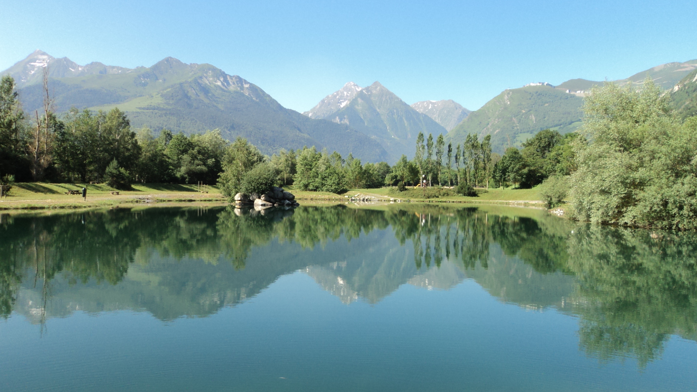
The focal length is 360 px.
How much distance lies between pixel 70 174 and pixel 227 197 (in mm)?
25809

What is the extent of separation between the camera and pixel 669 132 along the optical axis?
29156mm

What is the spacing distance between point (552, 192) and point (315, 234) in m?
46.1

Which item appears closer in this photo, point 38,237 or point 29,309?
point 29,309

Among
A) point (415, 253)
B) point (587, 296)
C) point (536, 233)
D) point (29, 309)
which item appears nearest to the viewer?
point (29, 309)

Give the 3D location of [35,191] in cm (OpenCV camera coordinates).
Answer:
(-4315, -63, 5003)

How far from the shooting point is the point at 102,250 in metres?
18.8

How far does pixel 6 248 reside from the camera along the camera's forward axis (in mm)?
18328

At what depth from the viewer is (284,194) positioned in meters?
67.2

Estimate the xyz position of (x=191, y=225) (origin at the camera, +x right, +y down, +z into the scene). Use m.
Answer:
(-13.28, 2.51, 30.78)

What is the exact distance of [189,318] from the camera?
10156 mm

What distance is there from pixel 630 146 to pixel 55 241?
142 ft

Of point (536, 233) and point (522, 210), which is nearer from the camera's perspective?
point (536, 233)

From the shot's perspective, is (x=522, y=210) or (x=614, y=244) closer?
(x=614, y=244)

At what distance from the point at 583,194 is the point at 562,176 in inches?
1346

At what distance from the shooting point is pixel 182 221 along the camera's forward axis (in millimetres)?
33281

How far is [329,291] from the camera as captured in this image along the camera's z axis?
13328mm

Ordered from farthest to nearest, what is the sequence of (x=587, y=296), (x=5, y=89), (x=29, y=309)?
(x=5, y=89) → (x=587, y=296) → (x=29, y=309)

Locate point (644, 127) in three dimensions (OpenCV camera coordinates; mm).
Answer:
(24699, -5686, 30328)

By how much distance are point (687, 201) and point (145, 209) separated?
54351 millimetres

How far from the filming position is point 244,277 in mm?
14617

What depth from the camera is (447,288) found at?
14.1 metres

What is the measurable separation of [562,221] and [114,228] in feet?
142
